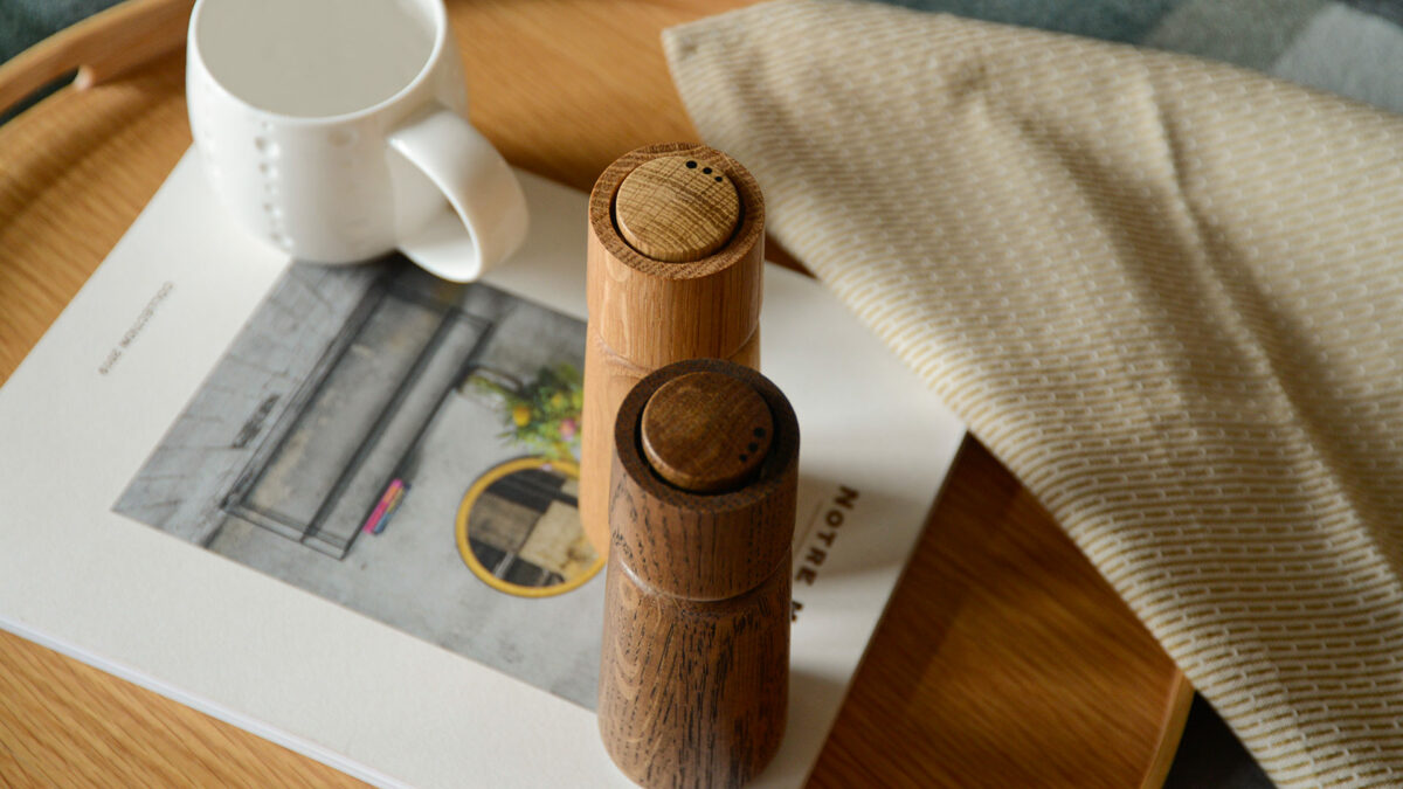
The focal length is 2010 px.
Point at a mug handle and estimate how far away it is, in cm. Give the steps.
Pixel: (465, 194)
Endpoints: (440, 109), (482, 274)
Span in pixels = √((482 - 440)² + (274 - 109)²) = 170 px
Physical span ≈ 5.8 cm
Distance from the camera = focal length · physical span / span in pixels = 2010 · 5.8 / 170 = 68.6 cm
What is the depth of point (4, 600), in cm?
65.6
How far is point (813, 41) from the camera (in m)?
0.797
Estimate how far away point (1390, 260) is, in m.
0.749
